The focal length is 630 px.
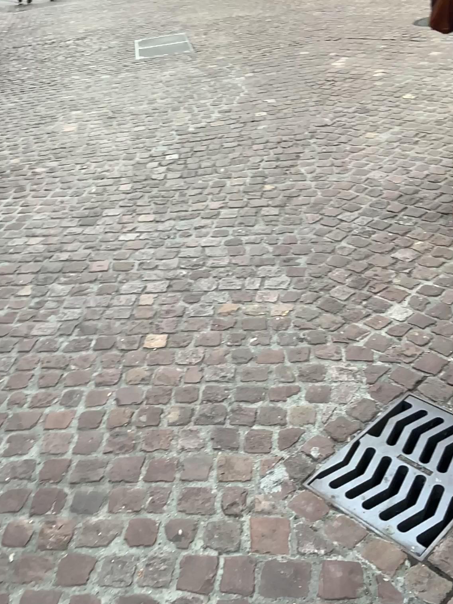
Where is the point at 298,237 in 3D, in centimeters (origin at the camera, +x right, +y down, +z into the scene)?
(36, -32, 311)

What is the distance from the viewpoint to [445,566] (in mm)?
1525

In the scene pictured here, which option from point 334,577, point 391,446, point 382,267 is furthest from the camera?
point 382,267

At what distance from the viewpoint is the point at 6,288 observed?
304 cm

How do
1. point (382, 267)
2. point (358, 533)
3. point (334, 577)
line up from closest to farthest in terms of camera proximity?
point (334, 577), point (358, 533), point (382, 267)

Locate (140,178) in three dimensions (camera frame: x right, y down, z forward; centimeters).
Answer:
(-55, -80, 410)

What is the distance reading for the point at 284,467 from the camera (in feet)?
6.16

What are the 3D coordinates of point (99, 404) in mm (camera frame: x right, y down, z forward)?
(-440, 356, 2211)

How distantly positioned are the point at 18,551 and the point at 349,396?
3.63 feet

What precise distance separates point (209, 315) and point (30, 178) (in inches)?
93.2

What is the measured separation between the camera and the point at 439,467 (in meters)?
1.85

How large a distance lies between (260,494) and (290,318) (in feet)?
2.93

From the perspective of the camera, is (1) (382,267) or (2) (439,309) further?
(1) (382,267)

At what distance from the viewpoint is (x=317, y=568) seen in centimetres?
156

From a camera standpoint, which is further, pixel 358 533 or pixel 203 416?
pixel 203 416

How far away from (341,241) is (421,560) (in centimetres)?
175

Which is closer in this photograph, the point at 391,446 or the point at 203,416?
the point at 391,446

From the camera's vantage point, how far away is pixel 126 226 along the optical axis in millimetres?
3485

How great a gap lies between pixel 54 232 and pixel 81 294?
31.4 inches

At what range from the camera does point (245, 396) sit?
2.17 meters

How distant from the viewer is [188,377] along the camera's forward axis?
228 centimetres

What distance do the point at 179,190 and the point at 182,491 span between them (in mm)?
2354

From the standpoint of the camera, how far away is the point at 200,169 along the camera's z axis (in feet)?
13.4
